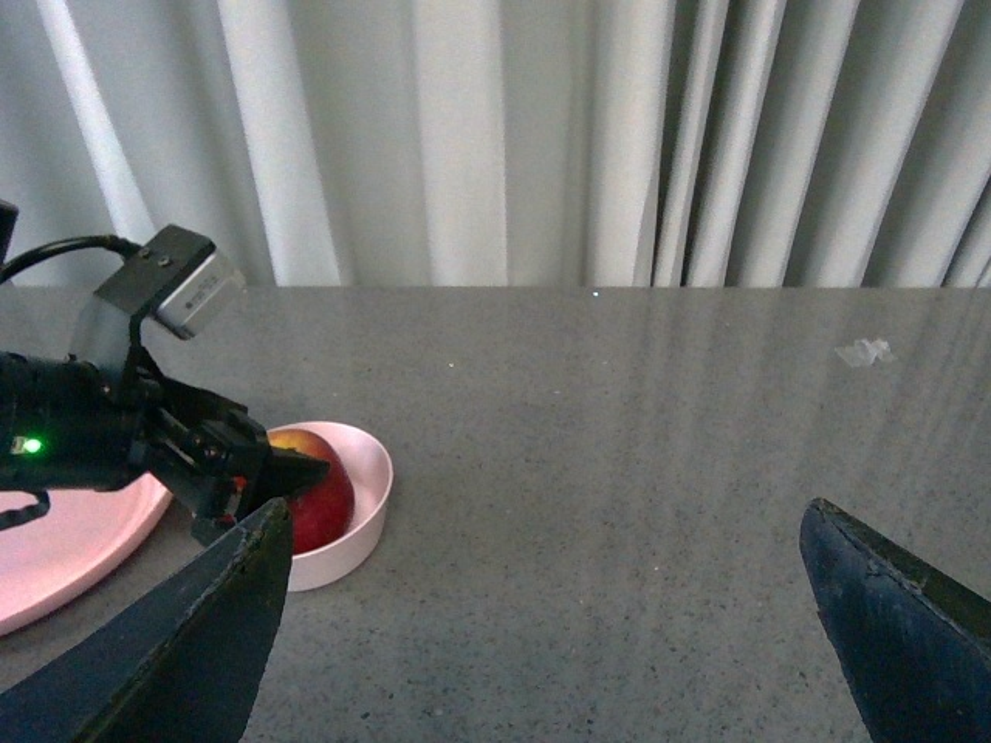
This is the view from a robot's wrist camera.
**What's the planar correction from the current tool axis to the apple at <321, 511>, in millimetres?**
111 mm left, 180 mm down.

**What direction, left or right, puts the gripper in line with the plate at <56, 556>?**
Left.

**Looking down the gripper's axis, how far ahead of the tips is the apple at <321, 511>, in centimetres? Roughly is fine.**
Approx. 20 cm.

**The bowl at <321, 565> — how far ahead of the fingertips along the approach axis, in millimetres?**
Approx. 172 mm.

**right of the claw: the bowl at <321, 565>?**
No.

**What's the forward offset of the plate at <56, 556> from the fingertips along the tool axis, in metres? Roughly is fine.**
Approx. 0.20 m.

